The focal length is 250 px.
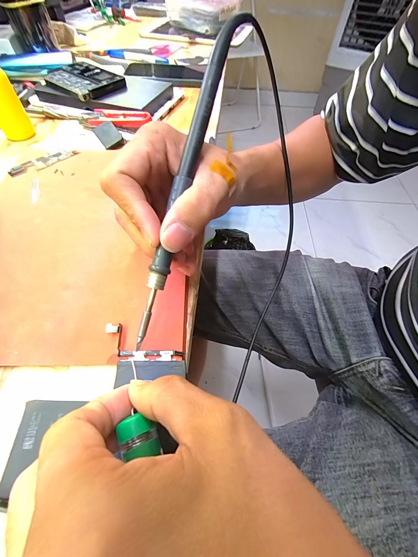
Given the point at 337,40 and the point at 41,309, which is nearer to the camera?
the point at 41,309

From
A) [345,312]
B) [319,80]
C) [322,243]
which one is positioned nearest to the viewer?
[345,312]

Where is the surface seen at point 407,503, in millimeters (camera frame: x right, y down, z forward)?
(171, 193, 223)

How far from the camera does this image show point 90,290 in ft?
0.609

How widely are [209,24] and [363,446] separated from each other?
80.7 cm

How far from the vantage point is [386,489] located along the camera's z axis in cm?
22.9

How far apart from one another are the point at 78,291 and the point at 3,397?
0.075m

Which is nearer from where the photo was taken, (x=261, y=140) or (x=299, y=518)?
(x=299, y=518)

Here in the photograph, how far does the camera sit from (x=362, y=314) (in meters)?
0.333

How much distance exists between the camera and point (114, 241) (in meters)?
0.212

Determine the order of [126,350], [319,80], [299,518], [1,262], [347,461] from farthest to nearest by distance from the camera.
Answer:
[319,80] → [347,461] → [1,262] → [126,350] → [299,518]

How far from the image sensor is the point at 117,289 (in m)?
0.187

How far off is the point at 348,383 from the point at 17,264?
0.400 m

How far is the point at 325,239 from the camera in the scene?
1148mm

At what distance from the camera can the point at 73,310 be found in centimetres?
17.6

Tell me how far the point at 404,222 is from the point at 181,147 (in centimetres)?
141.5

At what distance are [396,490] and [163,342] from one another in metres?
0.253

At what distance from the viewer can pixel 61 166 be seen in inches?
10.55

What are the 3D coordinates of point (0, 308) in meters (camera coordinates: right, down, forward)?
(-0.147, 0.020, 0.175)

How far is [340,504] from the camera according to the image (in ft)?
0.715

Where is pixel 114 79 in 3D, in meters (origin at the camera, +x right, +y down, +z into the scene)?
(-0.134, -0.284, 0.347)

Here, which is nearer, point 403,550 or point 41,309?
point 41,309

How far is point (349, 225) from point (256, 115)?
1.345m
